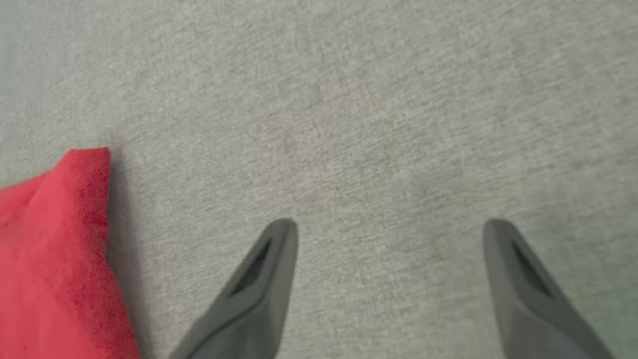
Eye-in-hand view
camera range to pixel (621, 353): 11 centimeters.
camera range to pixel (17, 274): 21 centimeters.
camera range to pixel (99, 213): 22 centimeters.
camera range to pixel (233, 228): 18 centimeters.
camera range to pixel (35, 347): 21 centimeters.
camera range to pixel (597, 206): 11 centimeters.
